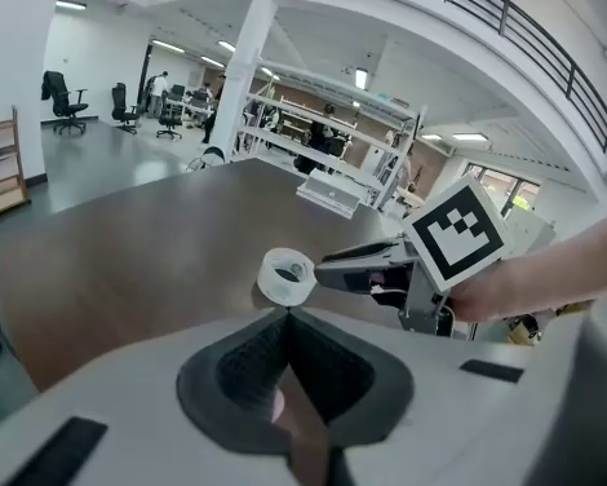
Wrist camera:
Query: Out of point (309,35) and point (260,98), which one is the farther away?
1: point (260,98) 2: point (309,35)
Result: 2
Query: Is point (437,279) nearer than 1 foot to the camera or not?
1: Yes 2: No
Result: 1
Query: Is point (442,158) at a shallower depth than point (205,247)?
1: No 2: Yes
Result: 1
